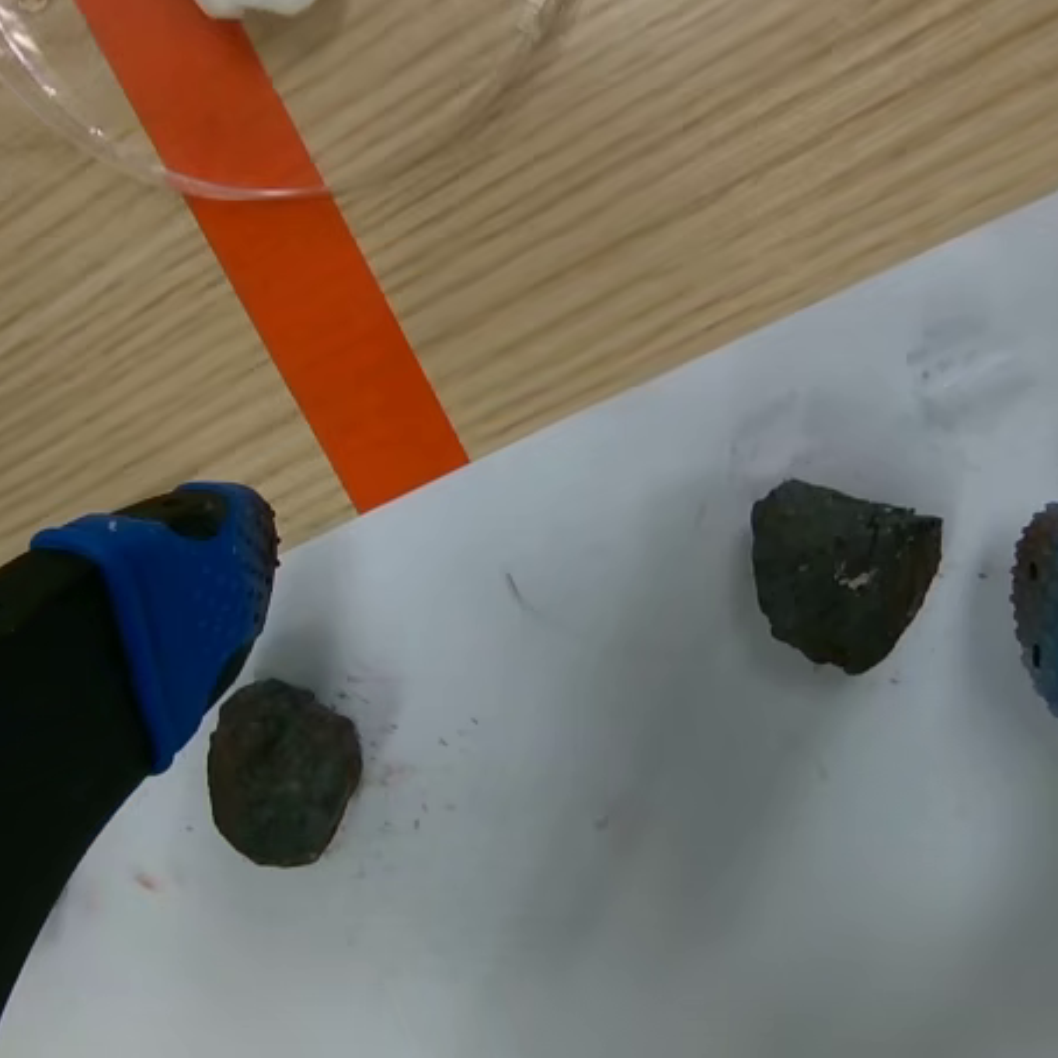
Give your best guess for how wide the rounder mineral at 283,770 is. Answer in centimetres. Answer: I'd put it at 2.3 cm.
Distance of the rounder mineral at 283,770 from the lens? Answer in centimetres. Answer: The rounder mineral at 283,770 sits about 13.8 cm away.
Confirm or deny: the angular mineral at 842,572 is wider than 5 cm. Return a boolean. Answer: False
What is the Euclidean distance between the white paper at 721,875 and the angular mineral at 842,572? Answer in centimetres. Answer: ~6.3 cm
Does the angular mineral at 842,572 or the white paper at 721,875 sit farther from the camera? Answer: My answer is the white paper.
